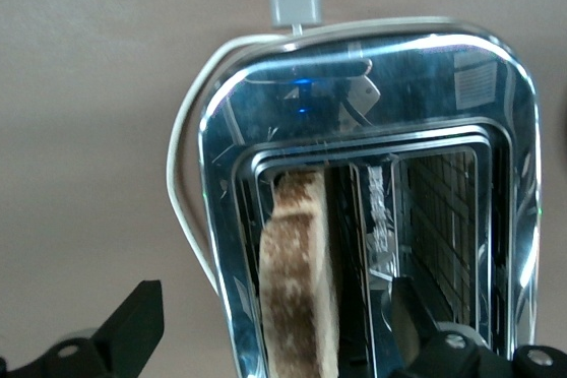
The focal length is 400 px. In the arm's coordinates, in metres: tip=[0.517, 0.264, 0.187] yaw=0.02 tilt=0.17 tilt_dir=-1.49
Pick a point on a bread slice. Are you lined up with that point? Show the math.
Bread slice: at (299, 241)
Going straight down, the gripper lands at: (279, 287)
Offset right in the image ≈ 0.009 m
Offset up in the image ≈ 0.029 m
Image right, in the arm's axes = (cos(yaw), sin(yaw)) = (cos(0.02), sin(0.02)) = (1.000, 0.020)
Image up, in the arm's axes = (-sin(yaw), cos(yaw)) = (-0.020, 1.000)
Move = offset right × image right + offset up × image up = 0.009 × (1.000, 0.020) + 0.029 × (-0.020, 1.000) = (0.008, 0.029) m
Goal = tip + move = (0.517, 0.264) + (0.008, 0.029) = (0.525, 0.293) m
Distance to move = √(0.008² + 0.029²) = 0.030 m
Lined up (within 0.02 m)? 0.030 ≥ 0.02, so no
